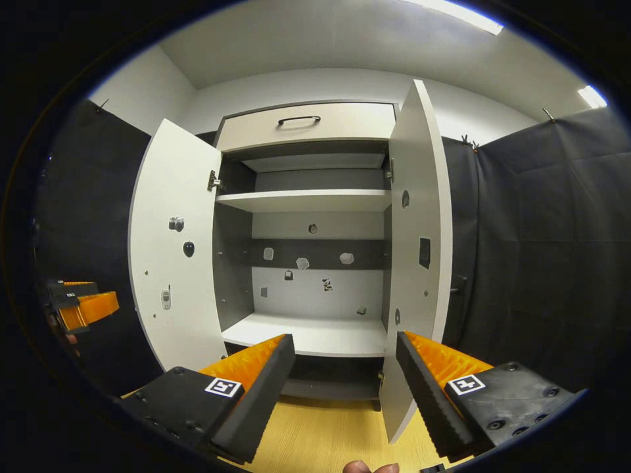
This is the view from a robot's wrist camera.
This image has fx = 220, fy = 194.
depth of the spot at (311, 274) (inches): 32.3
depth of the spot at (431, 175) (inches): 9.0
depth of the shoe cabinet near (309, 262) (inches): 32.5
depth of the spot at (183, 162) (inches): 17.0
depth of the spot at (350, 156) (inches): 25.4
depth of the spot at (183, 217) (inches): 17.3
